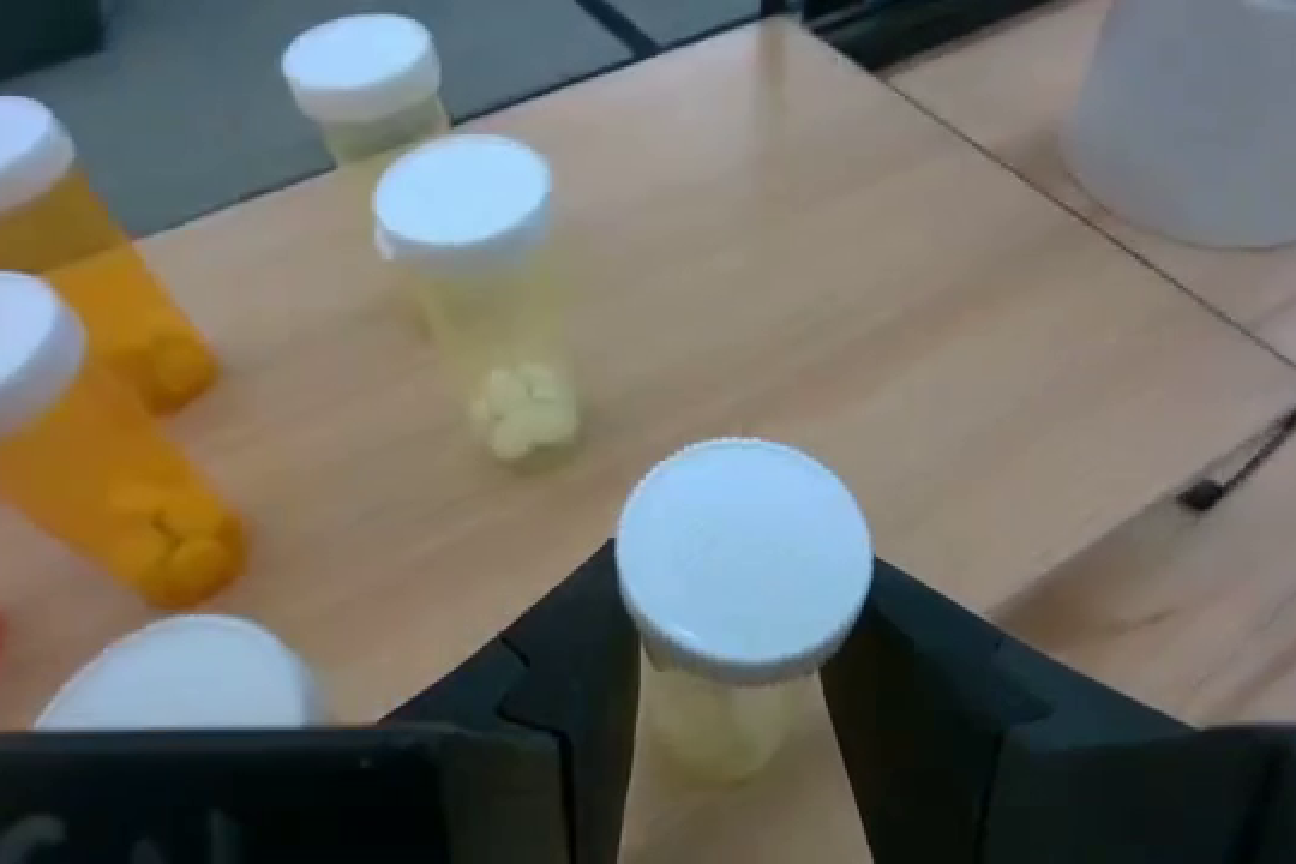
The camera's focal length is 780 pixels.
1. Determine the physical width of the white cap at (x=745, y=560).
~2.7 centimeters
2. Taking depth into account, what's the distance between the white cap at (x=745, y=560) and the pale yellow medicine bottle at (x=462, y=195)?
~6.8 centimeters
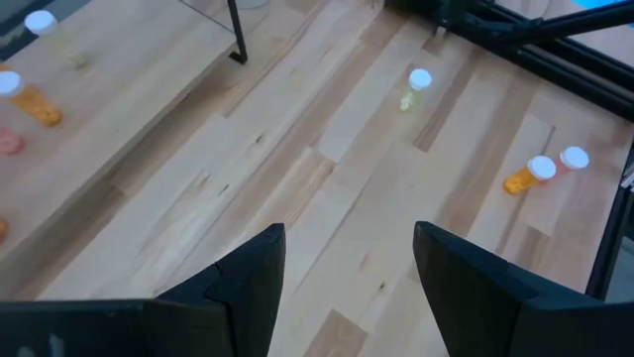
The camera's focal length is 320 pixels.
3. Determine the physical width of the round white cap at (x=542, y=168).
~2.7 centimeters
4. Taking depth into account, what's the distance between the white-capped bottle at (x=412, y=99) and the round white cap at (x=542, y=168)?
~18.0 centimeters
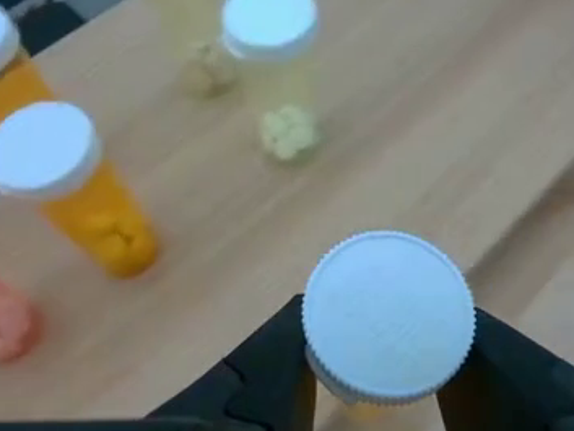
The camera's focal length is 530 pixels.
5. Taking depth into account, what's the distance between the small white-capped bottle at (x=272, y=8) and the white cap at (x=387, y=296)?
~9.9 centimeters
